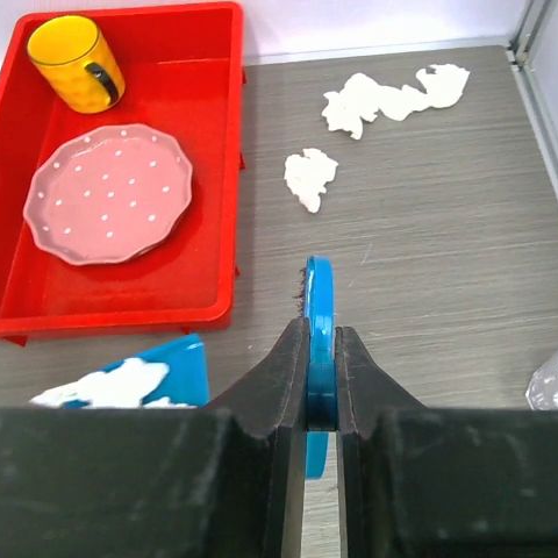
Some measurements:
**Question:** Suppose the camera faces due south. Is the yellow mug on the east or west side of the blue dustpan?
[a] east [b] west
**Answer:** a

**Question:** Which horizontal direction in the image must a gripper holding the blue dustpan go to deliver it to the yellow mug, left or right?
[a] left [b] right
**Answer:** a

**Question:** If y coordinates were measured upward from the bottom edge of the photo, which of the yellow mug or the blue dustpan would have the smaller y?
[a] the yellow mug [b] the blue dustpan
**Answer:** b

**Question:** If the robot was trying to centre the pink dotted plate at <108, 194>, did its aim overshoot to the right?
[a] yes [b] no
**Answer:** a

